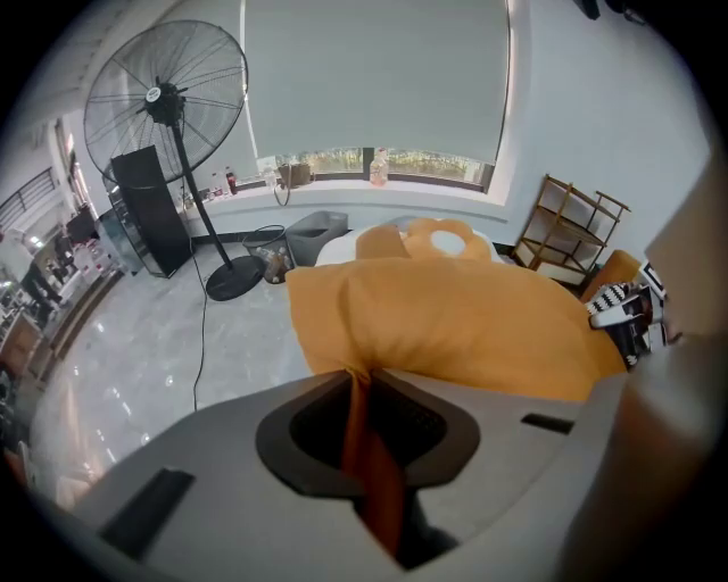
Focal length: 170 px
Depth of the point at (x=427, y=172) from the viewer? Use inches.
Approximately 41.9 inches.
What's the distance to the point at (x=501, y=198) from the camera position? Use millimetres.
Approximately 853 millimetres.
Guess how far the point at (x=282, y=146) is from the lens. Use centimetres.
Approximately 94.2 centimetres.
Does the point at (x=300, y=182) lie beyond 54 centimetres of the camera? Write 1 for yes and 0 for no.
1
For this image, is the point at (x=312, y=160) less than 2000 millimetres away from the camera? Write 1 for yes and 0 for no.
1
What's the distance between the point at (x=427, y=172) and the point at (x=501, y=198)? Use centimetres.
Approximately 54.1 centimetres.
